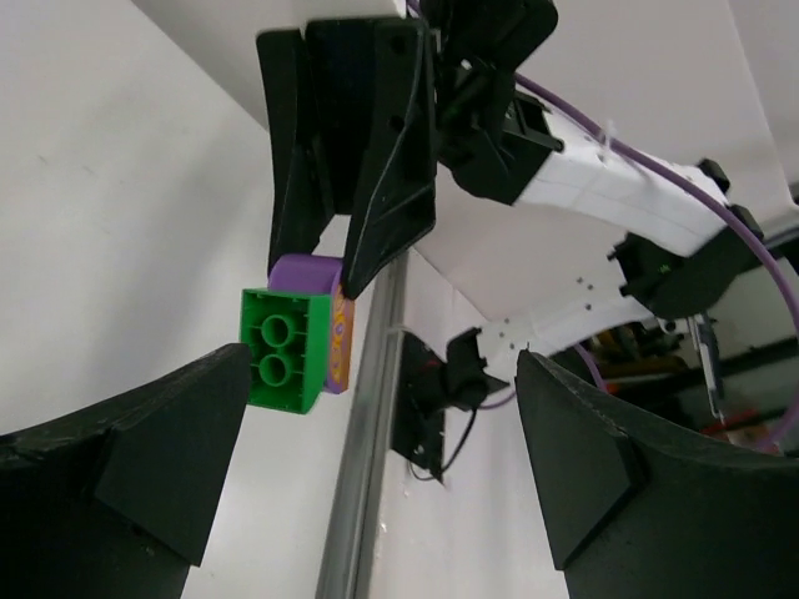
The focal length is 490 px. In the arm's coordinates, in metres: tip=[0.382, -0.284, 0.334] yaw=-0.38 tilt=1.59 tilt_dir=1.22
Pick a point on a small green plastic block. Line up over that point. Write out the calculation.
Small green plastic block: pixel (284, 325)
Going straight down, the gripper lands at: (25, 548)
Gap right in the picture ≈ -0.003 m
Gap up in the picture ≈ 0.040 m
Picture right, in the arm's axes = (cos(yaw), sin(yaw)) = (cos(-0.38), sin(-0.38)) = (0.929, -0.371)
Picture up, in the arm's axes = (-sin(yaw), cos(yaw)) = (0.371, 0.929)
Move = gap right · picture right + gap up · picture up = -0.003 · (0.929, -0.371) + 0.040 · (0.371, 0.929) = (0.012, 0.038) m
Target = tip + move = (0.382, -0.284) + (0.012, 0.038) = (0.394, -0.246) m
Length of the move = √(0.012² + 0.038²) = 0.040 m
Already lined up (within 0.02 m)? 0.040 ≥ 0.02, so no
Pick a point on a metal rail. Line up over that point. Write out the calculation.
Metal rail: pixel (345, 574)
Going straight down, the gripper lands at: (25, 548)
Gap right in the picture ≈ 0.281 m
Gap up in the picture ≈ 0.033 m, after correcting for the viewing angle (in raw pixels, the point is below the landing spot)
Picture right, in the arm's axes = (cos(yaw), sin(yaw)) = (cos(-0.38), sin(-0.38)) = (0.929, -0.371)
Picture up, in the arm's axes = (-sin(yaw), cos(yaw)) = (0.371, 0.929)
Move = gap right · picture right + gap up · picture up = 0.281 · (0.929, -0.371) + 0.033 · (0.371, 0.929) = (0.273, -0.074) m
Target = tip + move = (0.382, -0.284) + (0.273, -0.074) = (0.655, -0.358) m
Length of the move = √(0.273² + (-0.074)²) = 0.283 m
Already lined up (within 0.02 m)? 0.283 ≥ 0.02, so no
